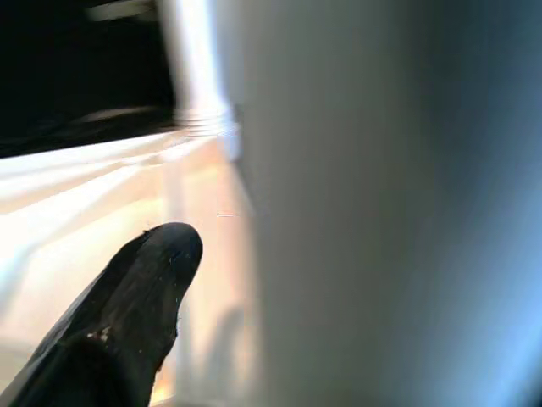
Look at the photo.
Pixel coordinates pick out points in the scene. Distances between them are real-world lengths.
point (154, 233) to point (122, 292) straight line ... 2.4 cm
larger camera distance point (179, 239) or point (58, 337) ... point (179, 239)
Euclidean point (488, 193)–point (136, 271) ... 16.3 cm
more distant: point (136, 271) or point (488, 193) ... point (488, 193)
